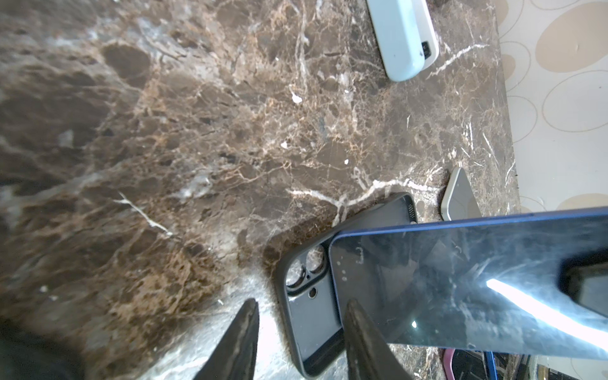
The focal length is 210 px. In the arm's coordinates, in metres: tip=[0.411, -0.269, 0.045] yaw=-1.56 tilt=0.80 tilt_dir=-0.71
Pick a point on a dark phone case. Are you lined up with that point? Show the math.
Dark phone case: pixel (311, 317)
Where the gripper would land if it went straight down: (266, 291)
Gap right in the picture ≈ 0.030 m
Gap up in the picture ≈ -0.019 m
Picture right, in the arm's axes = (cos(yaw), sin(yaw)) = (cos(-1.56), sin(-1.56)) = (0.011, -1.000)
Picture up, in the arm's axes = (-sin(yaw), cos(yaw)) = (1.000, 0.011)
Move = gap right × picture right + gap up × picture up = 0.030 × (0.011, -1.000) + (-0.019) × (1.000, 0.011) = (-0.019, -0.030) m
Target = tip + move = (0.411, -0.269) + (-0.019, -0.030) = (0.392, -0.299) m
Distance to move = √((-0.019)² + (-0.030)²) = 0.036 m
Lined up (within 0.02 m)? 0.036 ≥ 0.02, so no
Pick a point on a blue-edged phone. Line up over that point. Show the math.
Blue-edged phone: pixel (461, 284)
Where the gripper would land if it went straight down: (266, 291)
Gap right in the picture ≈ 0.082 m
Gap up in the picture ≈ 0.005 m
Picture right, in the arm's axes = (cos(yaw), sin(yaw)) = (cos(-1.56), sin(-1.56)) = (0.011, -1.000)
Picture up, in the arm's axes = (-sin(yaw), cos(yaw)) = (1.000, 0.011)
Move = gap right × picture right + gap up × picture up = 0.082 × (0.011, -1.000) + 0.005 × (1.000, 0.011) = (0.006, -0.082) m
Target = tip + move = (0.411, -0.269) + (0.006, -0.082) = (0.417, -0.351) m
Distance to move = √(0.006² + (-0.082)²) = 0.082 m
Already lined up (within 0.02 m)? 0.082 ≥ 0.02, so no
